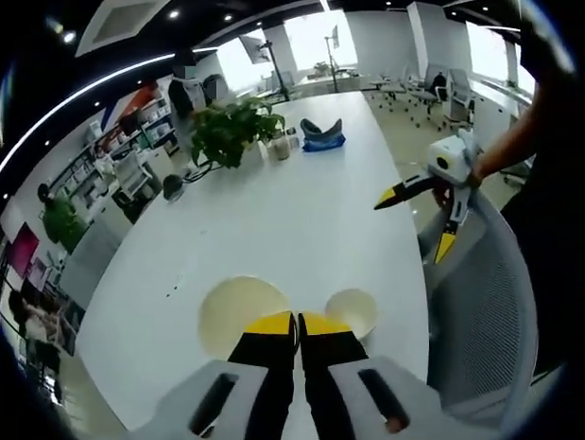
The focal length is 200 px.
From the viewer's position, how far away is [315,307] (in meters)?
0.35

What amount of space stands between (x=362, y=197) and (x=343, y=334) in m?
0.49

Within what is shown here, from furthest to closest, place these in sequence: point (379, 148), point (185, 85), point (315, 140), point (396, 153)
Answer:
1. point (396, 153)
2. point (185, 85)
3. point (315, 140)
4. point (379, 148)

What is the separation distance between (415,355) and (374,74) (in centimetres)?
563.4

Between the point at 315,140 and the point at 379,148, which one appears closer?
the point at 379,148

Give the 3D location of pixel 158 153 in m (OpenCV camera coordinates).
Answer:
(-2.067, -1.009, 2.449)

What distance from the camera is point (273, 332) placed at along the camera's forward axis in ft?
0.28

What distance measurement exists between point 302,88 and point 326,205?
3.22 metres

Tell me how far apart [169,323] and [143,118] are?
4184 mm

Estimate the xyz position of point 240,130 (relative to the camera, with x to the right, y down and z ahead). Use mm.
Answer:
(-187, -321, 650)

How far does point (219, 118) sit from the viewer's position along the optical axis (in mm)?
643

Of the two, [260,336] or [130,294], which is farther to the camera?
[130,294]

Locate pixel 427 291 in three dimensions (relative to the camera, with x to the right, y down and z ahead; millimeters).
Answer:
(276, 148, 322)

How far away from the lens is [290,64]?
4241 millimetres

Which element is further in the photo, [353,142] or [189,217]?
[353,142]

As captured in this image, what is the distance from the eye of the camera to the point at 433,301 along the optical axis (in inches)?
11.89

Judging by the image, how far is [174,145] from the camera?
4820 mm

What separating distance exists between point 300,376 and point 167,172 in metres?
3.26

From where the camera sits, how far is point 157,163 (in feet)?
8.05

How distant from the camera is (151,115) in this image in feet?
12.76

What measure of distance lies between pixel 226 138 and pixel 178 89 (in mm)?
1046

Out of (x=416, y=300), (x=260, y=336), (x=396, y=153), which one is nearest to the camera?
(x=260, y=336)

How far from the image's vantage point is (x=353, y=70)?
2.57m
